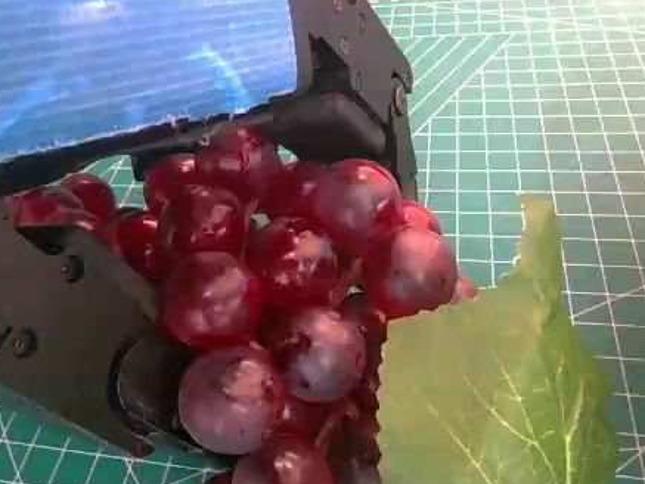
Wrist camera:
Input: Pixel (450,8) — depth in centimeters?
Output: 27.8 centimetres
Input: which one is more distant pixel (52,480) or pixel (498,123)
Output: Pixel (498,123)
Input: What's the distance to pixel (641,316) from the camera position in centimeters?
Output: 15.2 centimetres
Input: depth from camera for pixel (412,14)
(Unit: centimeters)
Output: 28.0 centimetres
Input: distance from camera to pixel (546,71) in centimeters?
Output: 23.1 centimetres
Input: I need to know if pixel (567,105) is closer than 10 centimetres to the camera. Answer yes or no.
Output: No
